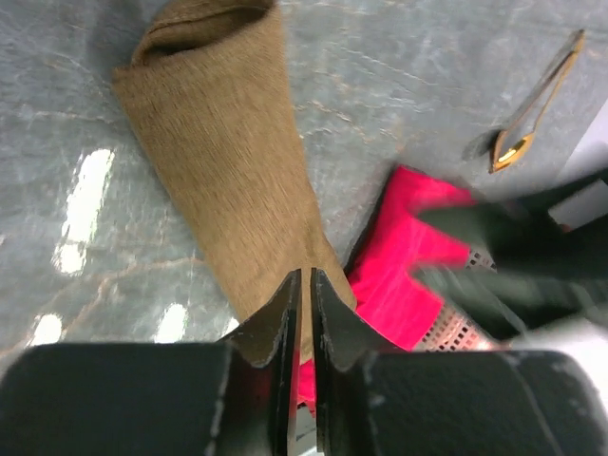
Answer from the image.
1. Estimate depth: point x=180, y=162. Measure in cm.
17.0
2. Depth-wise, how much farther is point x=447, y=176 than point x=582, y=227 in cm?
19.3
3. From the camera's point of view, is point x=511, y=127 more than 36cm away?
yes
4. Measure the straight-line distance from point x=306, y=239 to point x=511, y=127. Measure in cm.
35.3
